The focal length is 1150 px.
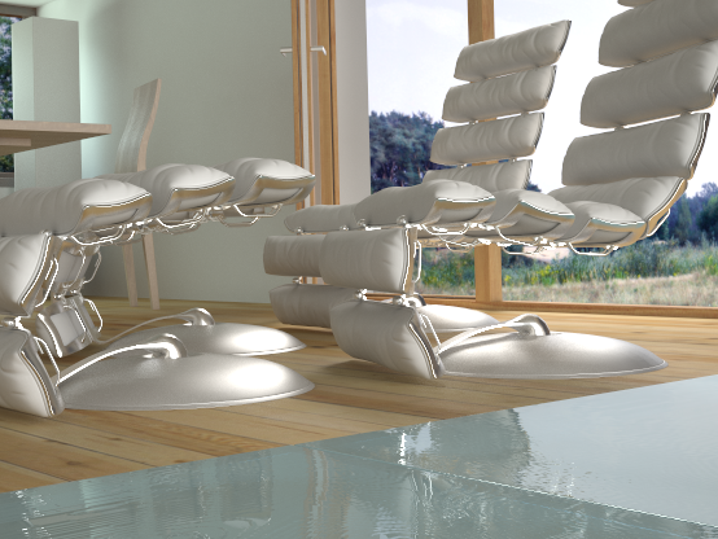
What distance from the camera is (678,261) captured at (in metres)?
3.86

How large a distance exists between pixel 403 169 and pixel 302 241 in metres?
16.3

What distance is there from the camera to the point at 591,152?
2658 millimetres

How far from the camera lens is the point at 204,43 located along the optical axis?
18.5 ft

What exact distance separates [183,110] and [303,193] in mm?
3870

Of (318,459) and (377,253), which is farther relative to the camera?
(377,253)

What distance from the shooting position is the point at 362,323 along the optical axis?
241 centimetres

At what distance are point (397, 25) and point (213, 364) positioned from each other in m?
18.1

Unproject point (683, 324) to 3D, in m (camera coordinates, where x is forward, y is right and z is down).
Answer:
(3.53, 0.98, 0.16)

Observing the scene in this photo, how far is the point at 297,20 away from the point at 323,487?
3.18m

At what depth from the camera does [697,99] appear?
2382 millimetres

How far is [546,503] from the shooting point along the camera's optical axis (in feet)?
3.97

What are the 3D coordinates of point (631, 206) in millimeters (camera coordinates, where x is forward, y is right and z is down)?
(2337, 549, -128)

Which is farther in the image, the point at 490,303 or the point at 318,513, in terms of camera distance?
the point at 490,303

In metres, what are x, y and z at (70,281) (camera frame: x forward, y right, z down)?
(2.93, -0.74, 0.03)

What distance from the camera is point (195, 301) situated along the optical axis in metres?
5.67

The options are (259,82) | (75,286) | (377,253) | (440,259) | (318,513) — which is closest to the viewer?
(318,513)

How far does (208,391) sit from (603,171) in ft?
3.68

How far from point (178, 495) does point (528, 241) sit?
1392 millimetres

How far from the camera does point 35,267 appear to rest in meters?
1.78

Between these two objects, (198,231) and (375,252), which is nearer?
(375,252)

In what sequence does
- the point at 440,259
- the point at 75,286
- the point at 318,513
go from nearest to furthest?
1. the point at 318,513
2. the point at 75,286
3. the point at 440,259

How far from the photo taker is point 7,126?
163 inches
